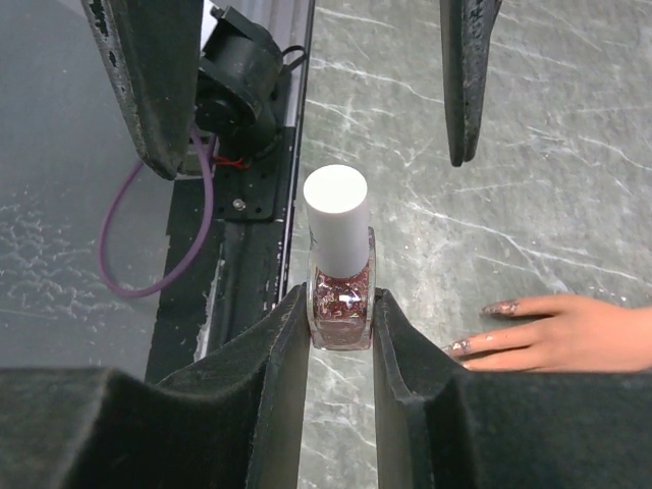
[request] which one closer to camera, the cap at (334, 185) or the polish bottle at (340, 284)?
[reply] the cap
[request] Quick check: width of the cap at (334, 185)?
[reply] 1.5 cm
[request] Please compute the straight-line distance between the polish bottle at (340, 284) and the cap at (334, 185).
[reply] 3.4 cm
